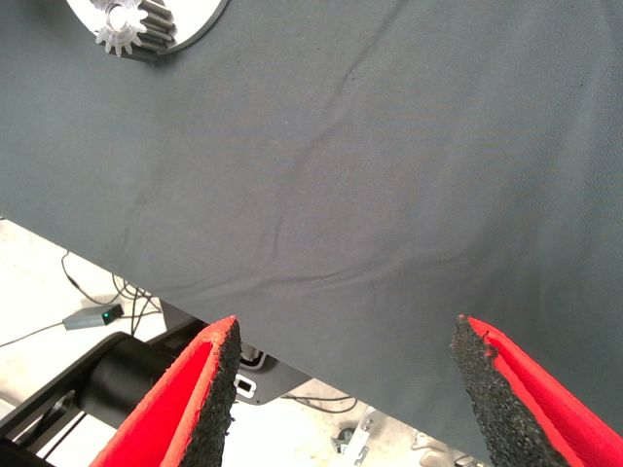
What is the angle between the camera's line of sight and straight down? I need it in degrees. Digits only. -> 20
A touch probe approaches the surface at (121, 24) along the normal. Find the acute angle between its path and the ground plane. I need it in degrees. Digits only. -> 88
